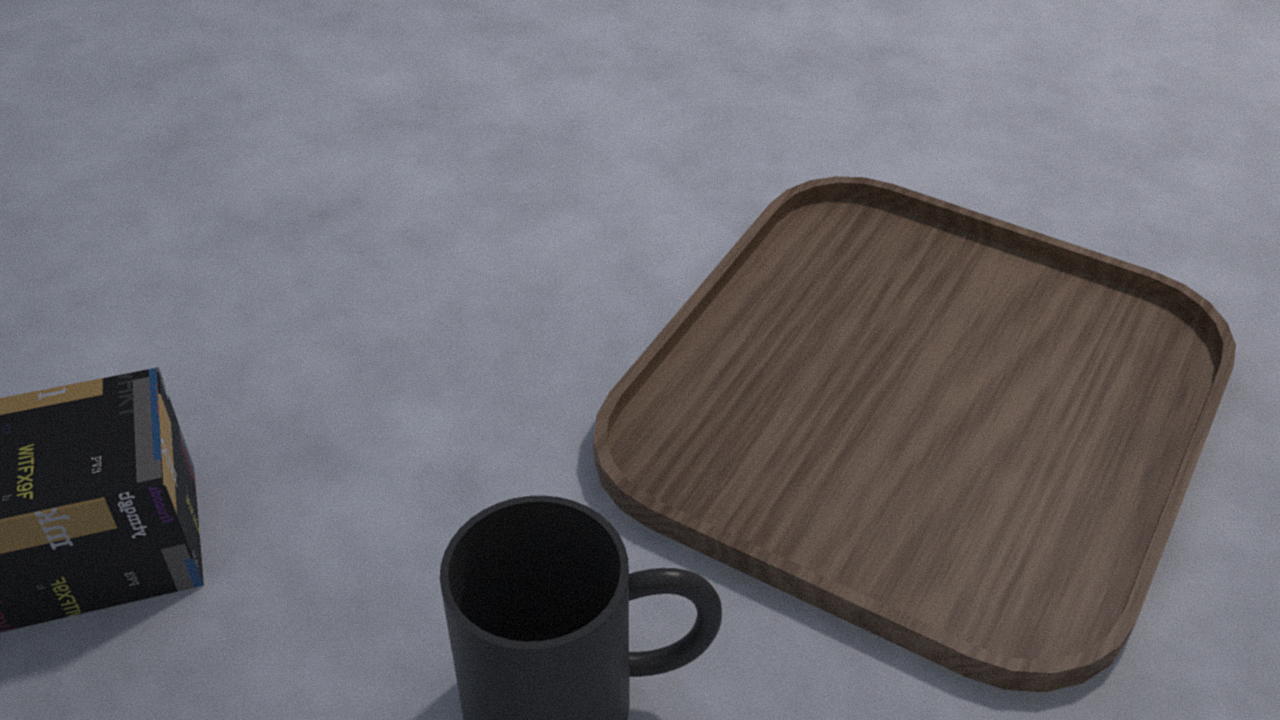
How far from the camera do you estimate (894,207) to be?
0.772 m

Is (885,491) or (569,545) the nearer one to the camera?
(569,545)

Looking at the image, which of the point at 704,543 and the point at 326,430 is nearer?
the point at 704,543

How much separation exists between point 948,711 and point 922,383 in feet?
0.612

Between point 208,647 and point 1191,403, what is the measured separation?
0.482 m

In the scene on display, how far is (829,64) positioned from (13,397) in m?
0.556

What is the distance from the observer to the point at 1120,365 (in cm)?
67.8

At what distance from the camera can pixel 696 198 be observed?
783mm

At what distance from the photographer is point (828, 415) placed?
0.652 m

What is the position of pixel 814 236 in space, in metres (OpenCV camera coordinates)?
(0.100, -0.071, 0.753)

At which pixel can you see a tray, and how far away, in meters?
(926,427), 0.647 meters

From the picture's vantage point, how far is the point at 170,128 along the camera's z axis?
832 millimetres

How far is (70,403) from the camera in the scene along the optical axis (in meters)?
0.565

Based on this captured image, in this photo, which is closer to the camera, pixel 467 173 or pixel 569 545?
pixel 569 545

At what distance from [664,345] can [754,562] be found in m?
0.141

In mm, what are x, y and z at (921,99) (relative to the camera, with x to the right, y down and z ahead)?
(184, -170, 859)

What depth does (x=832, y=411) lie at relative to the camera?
0.654m

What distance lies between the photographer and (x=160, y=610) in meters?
0.572
